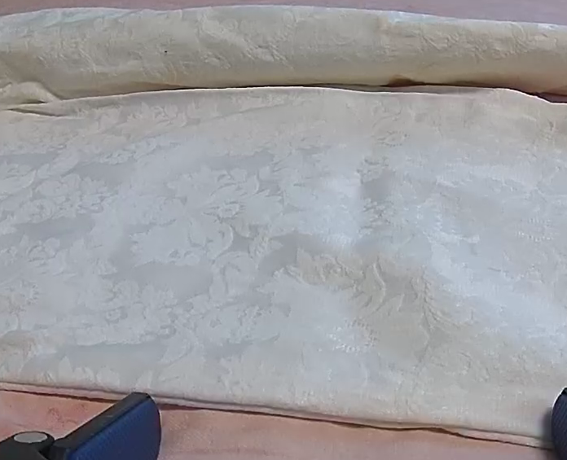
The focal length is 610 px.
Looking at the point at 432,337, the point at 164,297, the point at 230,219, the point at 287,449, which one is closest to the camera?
the point at 287,449

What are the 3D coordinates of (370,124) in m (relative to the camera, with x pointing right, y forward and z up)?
(0.037, 0.262, 0.046)

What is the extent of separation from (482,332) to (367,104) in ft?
0.478

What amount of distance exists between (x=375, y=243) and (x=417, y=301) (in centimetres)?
3.1

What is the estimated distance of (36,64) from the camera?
1.094ft

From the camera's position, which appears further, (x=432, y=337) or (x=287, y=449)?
(x=432, y=337)

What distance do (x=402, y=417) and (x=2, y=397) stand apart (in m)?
0.112

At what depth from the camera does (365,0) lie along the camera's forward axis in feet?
1.538

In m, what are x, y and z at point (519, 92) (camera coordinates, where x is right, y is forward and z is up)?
(0.114, 0.281, 0.069)

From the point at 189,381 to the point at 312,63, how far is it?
185mm

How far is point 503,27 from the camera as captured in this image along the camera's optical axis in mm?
271

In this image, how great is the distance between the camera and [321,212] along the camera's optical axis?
0.705ft

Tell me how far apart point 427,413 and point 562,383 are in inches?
1.51

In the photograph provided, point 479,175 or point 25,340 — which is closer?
point 25,340

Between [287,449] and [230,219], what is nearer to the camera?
[287,449]

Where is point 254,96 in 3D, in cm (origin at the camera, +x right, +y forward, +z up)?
(-1.5, 29.2, 6.5)

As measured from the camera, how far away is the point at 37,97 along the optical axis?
1.105ft

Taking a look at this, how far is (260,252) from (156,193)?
6.1 cm

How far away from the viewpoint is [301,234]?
0.207 m

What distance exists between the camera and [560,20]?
1.300 feet

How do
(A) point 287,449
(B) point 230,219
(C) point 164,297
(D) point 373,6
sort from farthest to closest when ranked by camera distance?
1. (D) point 373,6
2. (B) point 230,219
3. (C) point 164,297
4. (A) point 287,449

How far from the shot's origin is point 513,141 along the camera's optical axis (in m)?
0.242

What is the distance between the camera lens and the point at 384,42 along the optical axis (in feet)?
0.924
